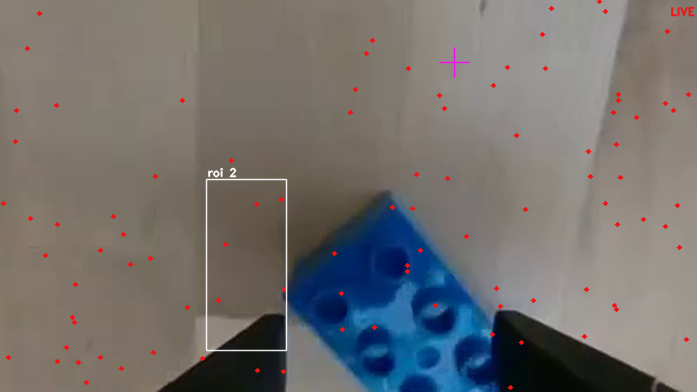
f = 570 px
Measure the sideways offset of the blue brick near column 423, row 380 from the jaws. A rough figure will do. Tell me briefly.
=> About 1 cm to the right, I think.
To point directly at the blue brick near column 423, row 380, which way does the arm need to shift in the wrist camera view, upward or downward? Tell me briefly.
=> Down in the wrist-cam view.
